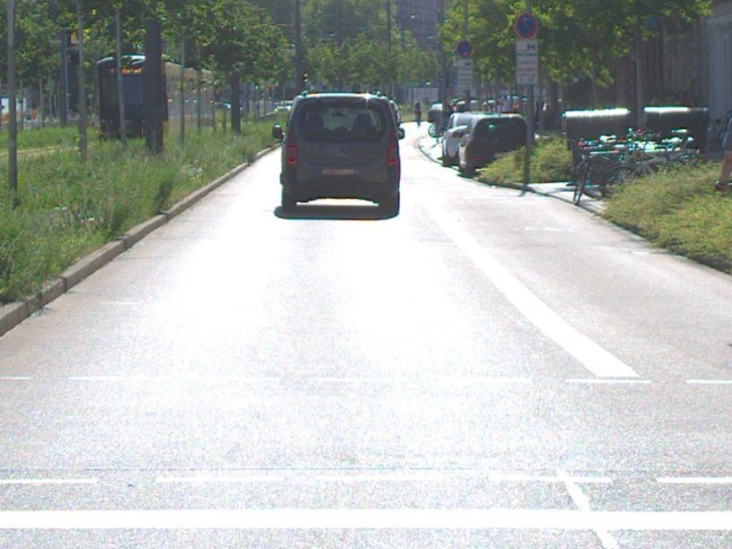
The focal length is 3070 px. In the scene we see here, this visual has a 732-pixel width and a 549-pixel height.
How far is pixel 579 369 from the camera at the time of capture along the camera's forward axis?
18.4 meters

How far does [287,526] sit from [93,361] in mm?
7515

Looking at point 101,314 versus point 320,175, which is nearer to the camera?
point 101,314

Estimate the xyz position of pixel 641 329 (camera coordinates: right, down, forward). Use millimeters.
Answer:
(1991, 394, 22234)

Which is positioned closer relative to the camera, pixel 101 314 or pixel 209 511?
pixel 209 511

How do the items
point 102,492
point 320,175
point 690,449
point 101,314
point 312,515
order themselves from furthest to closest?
point 320,175, point 101,314, point 690,449, point 102,492, point 312,515

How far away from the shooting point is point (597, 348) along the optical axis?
20.2 meters

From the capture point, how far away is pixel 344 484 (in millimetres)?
12544

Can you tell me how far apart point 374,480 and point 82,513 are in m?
1.54

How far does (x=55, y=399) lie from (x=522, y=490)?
4447 millimetres

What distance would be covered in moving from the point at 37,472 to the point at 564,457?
239 cm

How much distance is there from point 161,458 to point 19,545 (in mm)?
2595

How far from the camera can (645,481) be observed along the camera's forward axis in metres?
12.8

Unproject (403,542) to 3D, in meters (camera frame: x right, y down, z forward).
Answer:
(0.13, 0.94, 10.89)

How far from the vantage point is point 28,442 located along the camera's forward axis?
1426 centimetres

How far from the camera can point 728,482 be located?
12826mm

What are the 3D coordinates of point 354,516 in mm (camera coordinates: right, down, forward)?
(-41, 908, 11679)

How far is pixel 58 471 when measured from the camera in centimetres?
1309

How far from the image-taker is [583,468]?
13.2m

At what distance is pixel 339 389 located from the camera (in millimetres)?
16990

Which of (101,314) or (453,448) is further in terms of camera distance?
(101,314)

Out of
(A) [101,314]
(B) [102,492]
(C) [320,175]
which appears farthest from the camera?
(C) [320,175]

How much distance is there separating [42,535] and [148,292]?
14386mm
